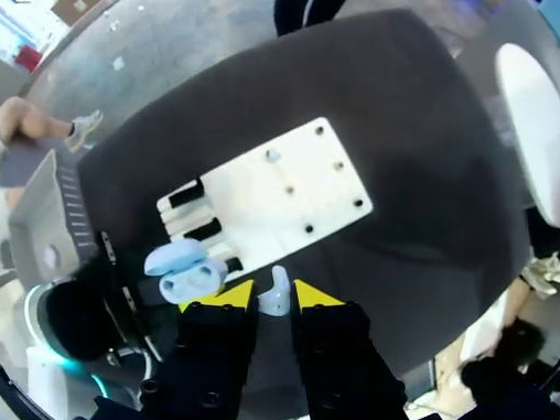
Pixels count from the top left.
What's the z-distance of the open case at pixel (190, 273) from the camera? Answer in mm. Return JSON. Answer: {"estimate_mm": 148}
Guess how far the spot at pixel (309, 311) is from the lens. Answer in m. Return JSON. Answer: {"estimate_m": 0.093}
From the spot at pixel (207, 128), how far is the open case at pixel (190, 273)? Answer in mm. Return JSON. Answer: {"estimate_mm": 268}
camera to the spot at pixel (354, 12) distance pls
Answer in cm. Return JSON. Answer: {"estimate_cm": 104.6}
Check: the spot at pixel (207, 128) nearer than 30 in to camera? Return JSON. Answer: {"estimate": true}
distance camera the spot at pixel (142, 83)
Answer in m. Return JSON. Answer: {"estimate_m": 1.147}
